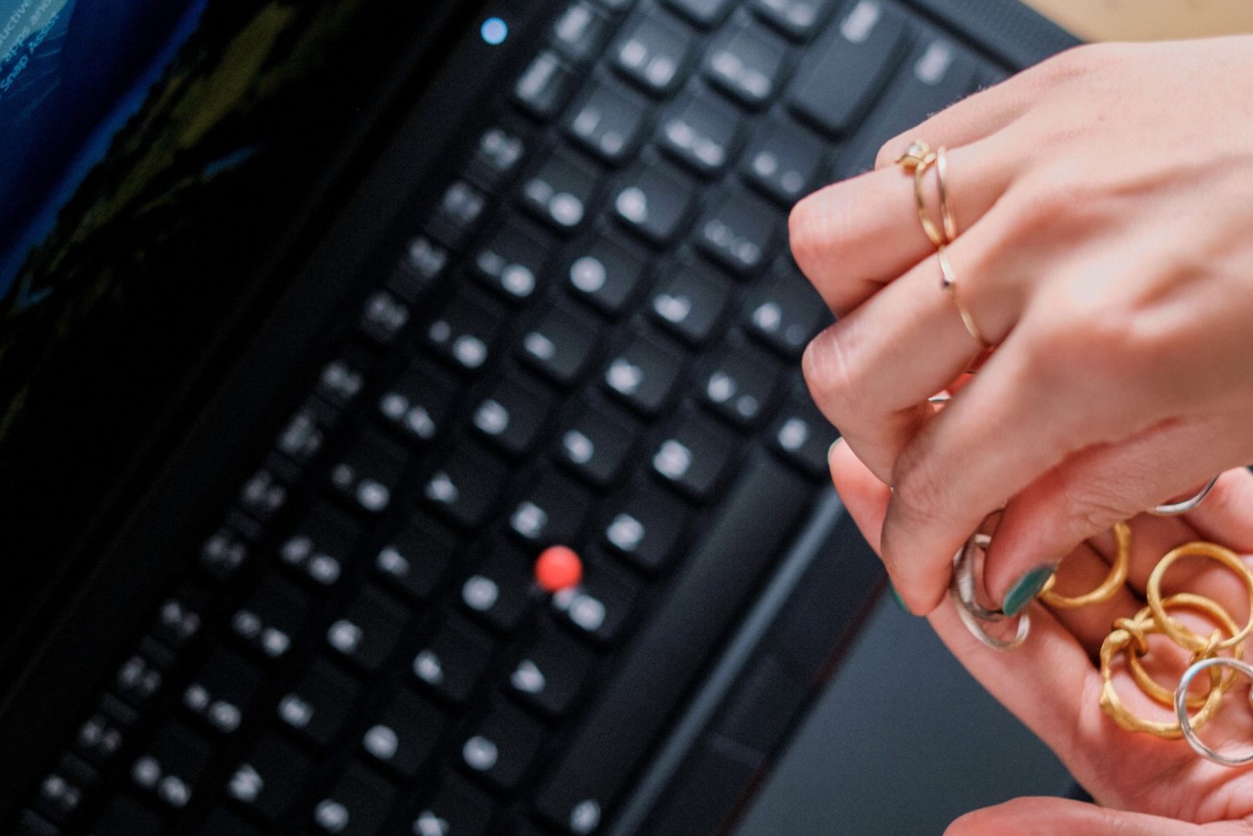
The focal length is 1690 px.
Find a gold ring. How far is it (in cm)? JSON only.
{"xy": [1109, 690], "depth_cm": 29.4}
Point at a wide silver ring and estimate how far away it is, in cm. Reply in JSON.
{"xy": [977, 609], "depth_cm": 29.3}
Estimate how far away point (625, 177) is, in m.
0.318
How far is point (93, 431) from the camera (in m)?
0.301
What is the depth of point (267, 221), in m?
0.315
